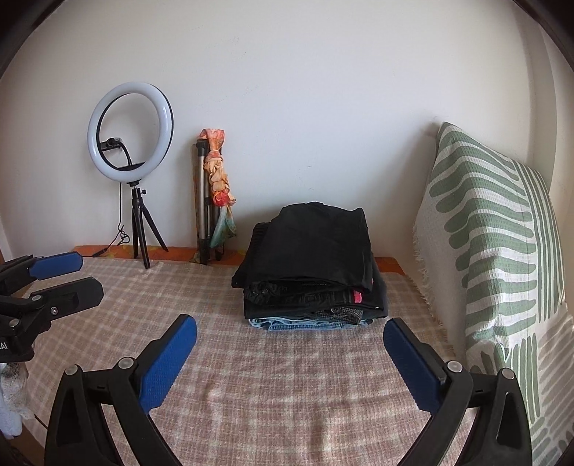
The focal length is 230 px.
### Tell me the distance from the camera to point (423, 230).
46.4 centimetres

### what depth is point (329, 279) at
28.8 centimetres

### Which is nearer to us in this shot, point (305, 326) or point (303, 188)?
point (305, 326)

### I need the actual distance from point (199, 226) to point (226, 303), not the on-screen one.
19.4 centimetres

### Given point (226, 303) and point (199, 226), return the one closer to the camera.
point (226, 303)

### camera to point (282, 106) distance pls
45.6 centimetres

### Can you measure point (305, 326) to point (423, 230)?
35.1 centimetres

### Point (329, 279) from point (282, 106), distance?
39.4 centimetres

